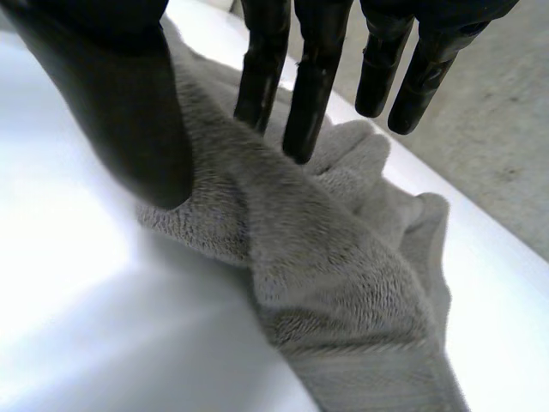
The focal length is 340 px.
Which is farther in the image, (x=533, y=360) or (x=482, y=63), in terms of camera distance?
(x=482, y=63)

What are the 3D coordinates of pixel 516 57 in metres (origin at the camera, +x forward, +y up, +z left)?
(0.536, 0.233, -0.393)

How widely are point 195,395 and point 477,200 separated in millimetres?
598

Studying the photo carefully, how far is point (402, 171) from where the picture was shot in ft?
1.81

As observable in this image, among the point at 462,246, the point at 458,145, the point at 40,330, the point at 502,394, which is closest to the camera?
the point at 40,330

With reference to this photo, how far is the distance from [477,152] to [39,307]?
0.65m

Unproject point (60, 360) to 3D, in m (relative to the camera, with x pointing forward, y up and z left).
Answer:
(0.161, -0.075, 0.101)

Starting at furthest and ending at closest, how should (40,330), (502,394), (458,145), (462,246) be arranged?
1. (458,145)
2. (462,246)
3. (502,394)
4. (40,330)

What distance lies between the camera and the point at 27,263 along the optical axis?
18.3 cm

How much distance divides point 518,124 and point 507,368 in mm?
413

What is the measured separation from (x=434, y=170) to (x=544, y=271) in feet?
0.78

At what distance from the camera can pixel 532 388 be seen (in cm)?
30.4

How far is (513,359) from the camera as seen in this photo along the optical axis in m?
0.32

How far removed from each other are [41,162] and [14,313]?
0.347ft

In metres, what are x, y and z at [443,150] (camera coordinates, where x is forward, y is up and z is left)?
(0.626, 0.098, -0.320)

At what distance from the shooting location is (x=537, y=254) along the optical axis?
549mm

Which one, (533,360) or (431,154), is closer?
(533,360)

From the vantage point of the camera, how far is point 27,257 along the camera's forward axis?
0.18m

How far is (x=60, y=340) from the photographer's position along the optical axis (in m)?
0.17

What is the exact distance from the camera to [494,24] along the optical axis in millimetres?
548

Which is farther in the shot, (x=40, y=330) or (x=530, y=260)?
(x=530, y=260)

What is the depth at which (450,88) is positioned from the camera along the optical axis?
60.3 cm

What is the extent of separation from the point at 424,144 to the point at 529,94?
174mm
